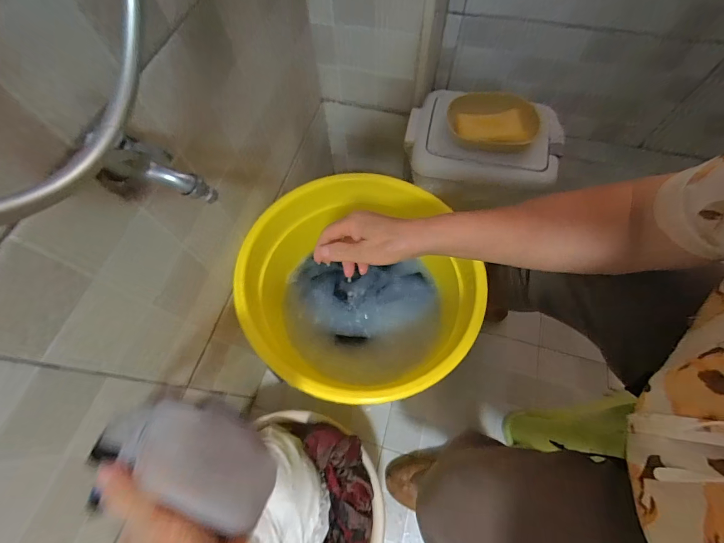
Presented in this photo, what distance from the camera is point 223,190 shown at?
1.427ft

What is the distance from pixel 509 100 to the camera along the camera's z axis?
55.4 centimetres

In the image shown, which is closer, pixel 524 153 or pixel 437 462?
pixel 437 462

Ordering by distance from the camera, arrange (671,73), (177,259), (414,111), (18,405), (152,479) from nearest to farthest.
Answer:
(152,479) → (18,405) → (177,259) → (414,111) → (671,73)

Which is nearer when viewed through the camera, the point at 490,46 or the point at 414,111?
the point at 414,111

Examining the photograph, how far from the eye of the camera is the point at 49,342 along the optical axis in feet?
0.862

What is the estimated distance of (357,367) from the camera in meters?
0.574

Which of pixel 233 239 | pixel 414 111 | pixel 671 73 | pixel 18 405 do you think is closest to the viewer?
pixel 18 405

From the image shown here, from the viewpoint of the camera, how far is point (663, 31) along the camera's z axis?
0.685 m

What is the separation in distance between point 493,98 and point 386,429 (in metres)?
0.668

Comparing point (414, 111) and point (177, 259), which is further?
point (414, 111)

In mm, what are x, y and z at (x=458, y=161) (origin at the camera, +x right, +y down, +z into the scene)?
(164, -186, 554)

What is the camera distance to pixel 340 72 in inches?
24.44

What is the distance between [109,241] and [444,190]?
0.502m

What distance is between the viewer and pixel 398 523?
0.625m

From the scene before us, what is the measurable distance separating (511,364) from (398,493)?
370 mm

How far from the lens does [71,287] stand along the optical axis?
270 millimetres

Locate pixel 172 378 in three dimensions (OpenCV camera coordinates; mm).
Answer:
(-247, 140, 426)

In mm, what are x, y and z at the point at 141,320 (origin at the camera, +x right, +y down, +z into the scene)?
(-236, 53, 351)

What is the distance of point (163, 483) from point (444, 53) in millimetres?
1052

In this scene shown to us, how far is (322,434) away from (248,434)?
0.293m

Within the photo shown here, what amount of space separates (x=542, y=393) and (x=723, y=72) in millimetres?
853

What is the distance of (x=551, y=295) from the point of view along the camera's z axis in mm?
456
